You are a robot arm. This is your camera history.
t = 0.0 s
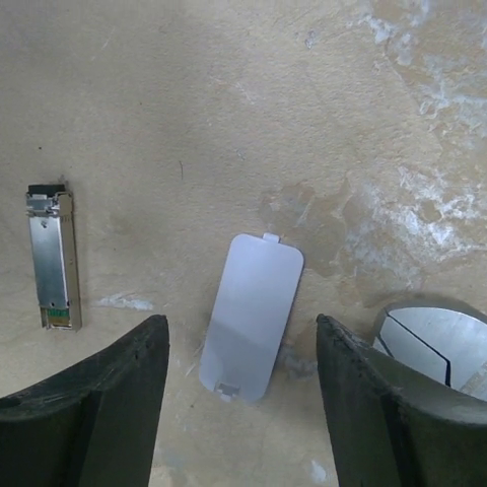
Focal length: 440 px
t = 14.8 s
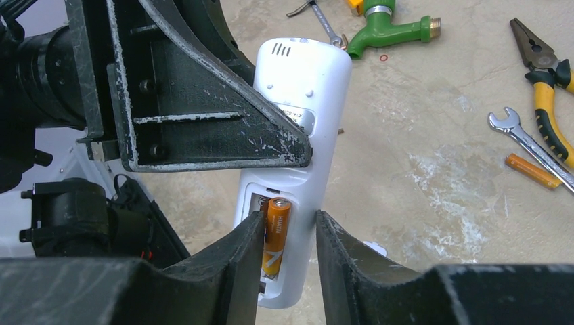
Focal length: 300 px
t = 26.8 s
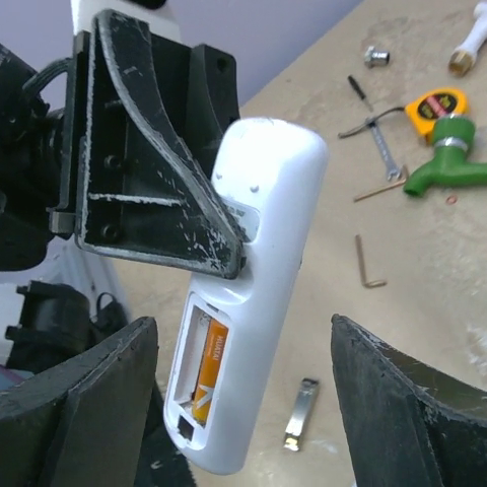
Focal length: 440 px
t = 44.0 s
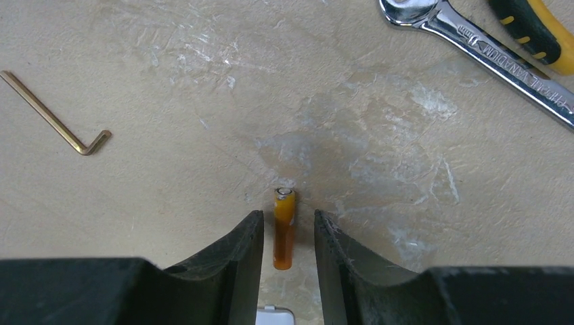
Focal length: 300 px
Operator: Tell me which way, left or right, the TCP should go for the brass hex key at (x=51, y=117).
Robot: left
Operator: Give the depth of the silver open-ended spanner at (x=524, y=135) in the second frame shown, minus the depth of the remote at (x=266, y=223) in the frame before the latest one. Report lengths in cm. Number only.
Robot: 12.1
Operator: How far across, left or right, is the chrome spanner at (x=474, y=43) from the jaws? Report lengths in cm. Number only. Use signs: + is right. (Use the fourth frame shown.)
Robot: +7.5
